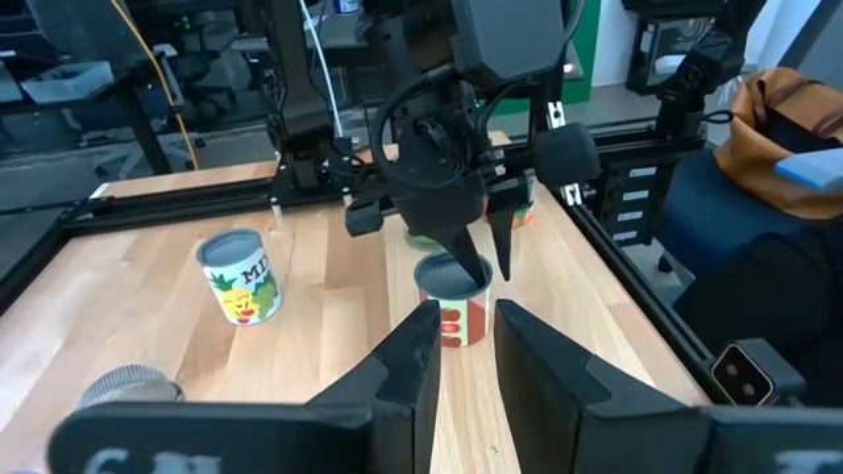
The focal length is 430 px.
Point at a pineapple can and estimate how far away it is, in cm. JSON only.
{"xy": [232, 258], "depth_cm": 42.4}
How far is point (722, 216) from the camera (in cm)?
99.2
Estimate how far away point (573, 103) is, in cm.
312.4
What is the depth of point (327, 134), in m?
0.60
